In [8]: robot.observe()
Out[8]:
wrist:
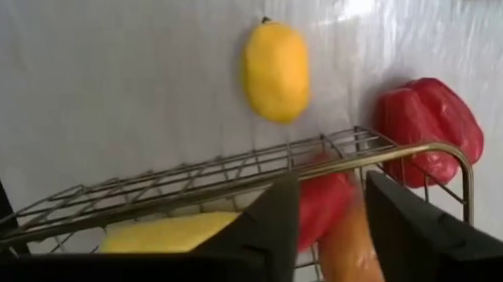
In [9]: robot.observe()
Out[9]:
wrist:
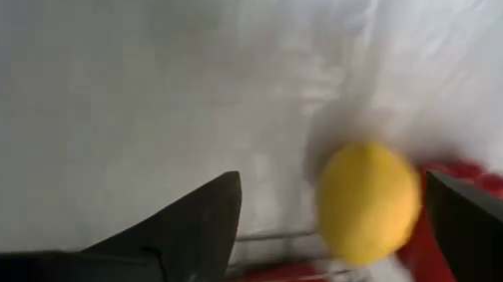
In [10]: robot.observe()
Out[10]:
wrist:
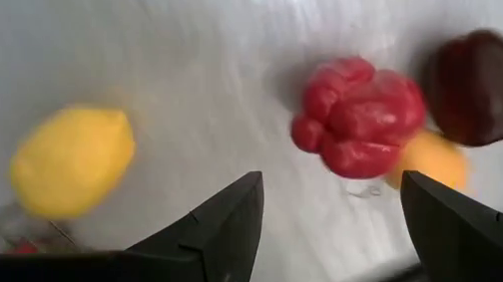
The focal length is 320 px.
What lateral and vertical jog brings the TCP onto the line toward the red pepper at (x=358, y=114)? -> The offset is 0.8 in to the right and 0.1 in up.
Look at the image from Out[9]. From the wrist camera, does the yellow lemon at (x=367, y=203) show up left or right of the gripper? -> I'd say right.
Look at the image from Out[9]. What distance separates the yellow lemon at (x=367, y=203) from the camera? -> Depth: 6.0 in.
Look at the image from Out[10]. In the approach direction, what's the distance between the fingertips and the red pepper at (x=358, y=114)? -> The red pepper at (x=358, y=114): 2.8 in.
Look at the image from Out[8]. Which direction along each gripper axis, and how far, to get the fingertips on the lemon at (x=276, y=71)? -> Should be 1.0 in to the left, 0.7 in up and 4.5 in forward.
